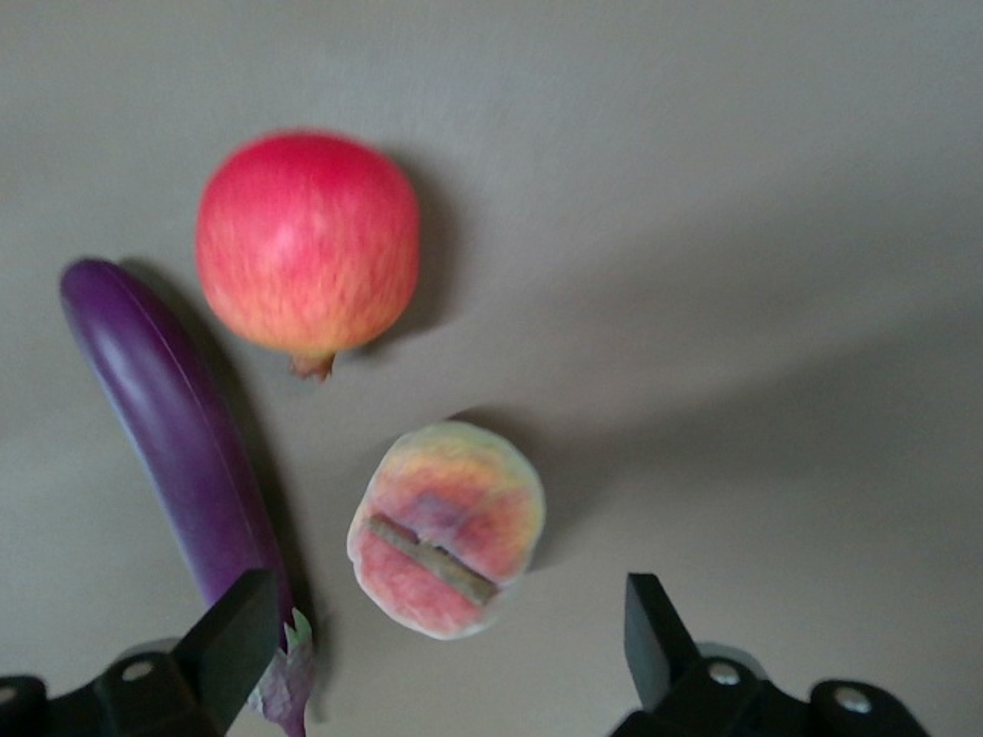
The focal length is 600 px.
Input: narrower than 0.05 m, the peach at pixel column 446, row 530? Write 1 for yes and 0 for no.
Output: 0
Input: Straight-line distance, the eggplant at pixel column 178, row 432 to the pomegranate at pixel column 307, row 247, in m?
Output: roughly 0.111 m
Input: Depth of the eggplant at pixel column 178, row 432 from the viewer, in m?
Output: roughly 0.237 m
